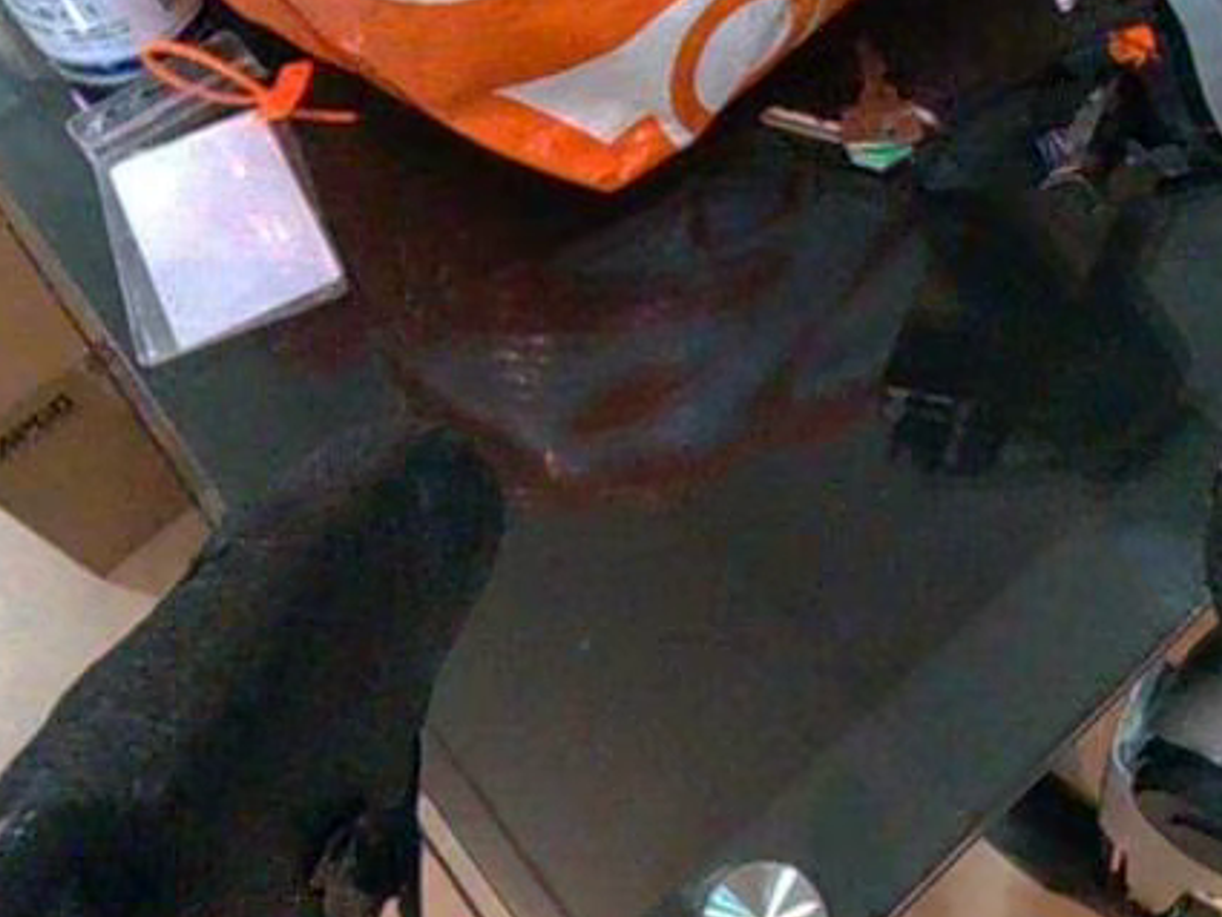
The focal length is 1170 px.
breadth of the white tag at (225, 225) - 5 cm.
